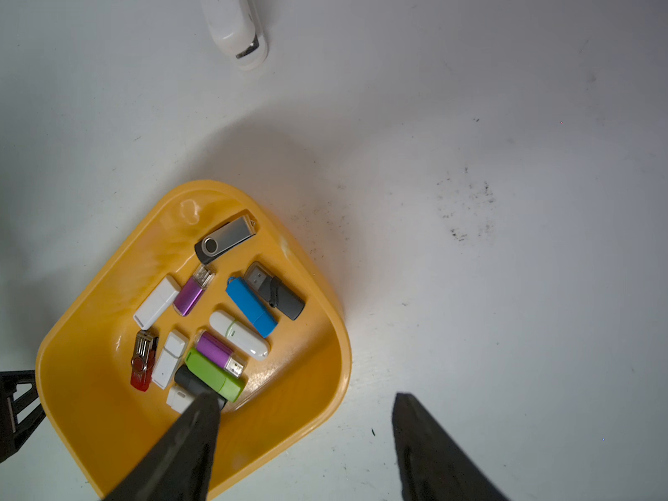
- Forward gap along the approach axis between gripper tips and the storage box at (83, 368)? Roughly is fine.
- roughly 0.12 meters
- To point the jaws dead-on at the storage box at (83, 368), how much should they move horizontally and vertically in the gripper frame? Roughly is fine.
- 0.20 meters to the left and 0.12 meters down
